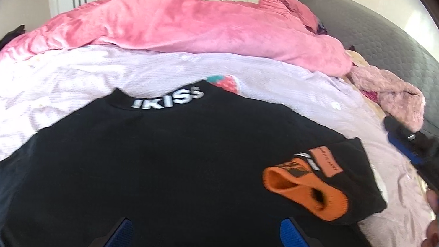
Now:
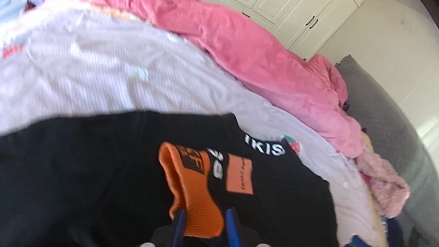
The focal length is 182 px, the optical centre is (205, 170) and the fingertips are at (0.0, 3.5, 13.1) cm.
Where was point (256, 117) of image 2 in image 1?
[164, 75]
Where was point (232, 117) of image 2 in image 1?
[115, 91]
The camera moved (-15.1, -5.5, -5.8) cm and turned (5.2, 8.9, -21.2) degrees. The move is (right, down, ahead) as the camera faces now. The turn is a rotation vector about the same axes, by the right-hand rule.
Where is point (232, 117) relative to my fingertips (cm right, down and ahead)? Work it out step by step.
Same point in image 1: (115, 91)
Lens distortion: too large to triangulate
Estimated depth ≈ 26.4 cm
Right of the camera ≈ 4.1 cm
Down from the camera ≈ -7.9 cm
From the fingertips = (right, down, depth) − fingertips = (4.1, -7.9, 26.4) − (0.0, 3.5, 13.1) = (4.1, -11.4, 13.3) cm
Would the fingertips close on that exact spot? no
